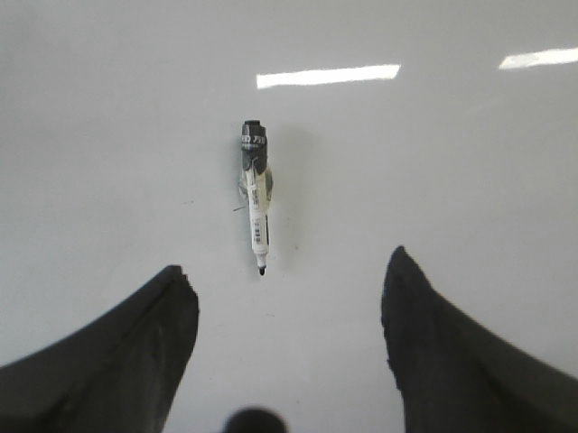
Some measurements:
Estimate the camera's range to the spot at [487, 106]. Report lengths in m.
about 0.400 m
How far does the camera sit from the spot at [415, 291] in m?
about 0.101 m
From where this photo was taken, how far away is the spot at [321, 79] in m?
about 0.376 m
